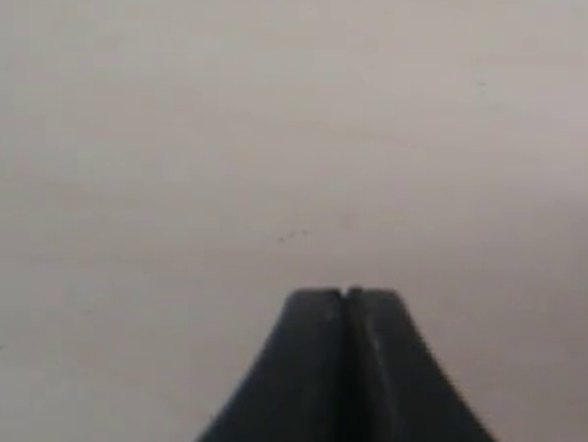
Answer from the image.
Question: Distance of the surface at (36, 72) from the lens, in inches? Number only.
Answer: 17.9

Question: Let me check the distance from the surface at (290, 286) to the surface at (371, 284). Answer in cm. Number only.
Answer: 3.1

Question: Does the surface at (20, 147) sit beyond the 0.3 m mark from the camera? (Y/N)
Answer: Y

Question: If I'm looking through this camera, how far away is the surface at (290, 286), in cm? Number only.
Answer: 37.0

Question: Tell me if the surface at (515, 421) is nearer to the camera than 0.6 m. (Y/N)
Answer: Y

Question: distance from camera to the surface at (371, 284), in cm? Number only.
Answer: 37.4

